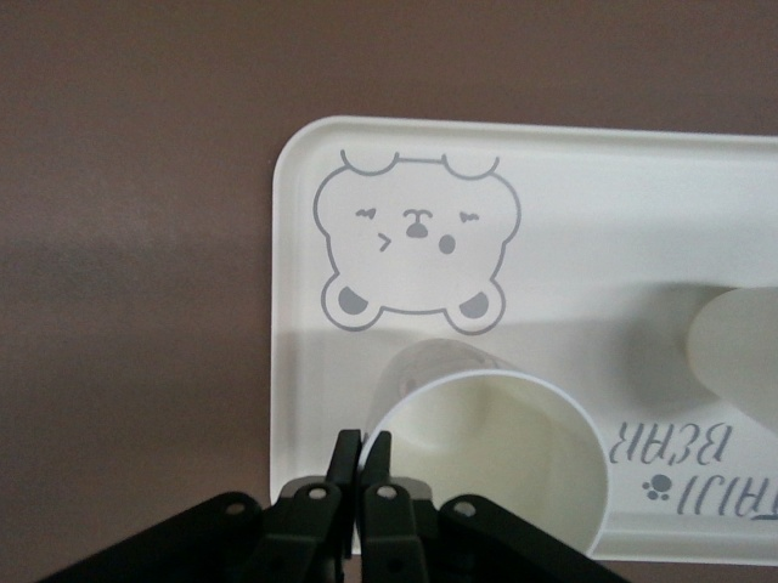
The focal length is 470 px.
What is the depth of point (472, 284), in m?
0.240
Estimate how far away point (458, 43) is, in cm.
23.0
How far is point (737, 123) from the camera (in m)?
0.235
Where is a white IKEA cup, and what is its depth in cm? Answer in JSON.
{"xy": [481, 428], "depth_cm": 22.4}
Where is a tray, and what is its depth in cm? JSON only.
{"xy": [598, 237], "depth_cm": 23.8}
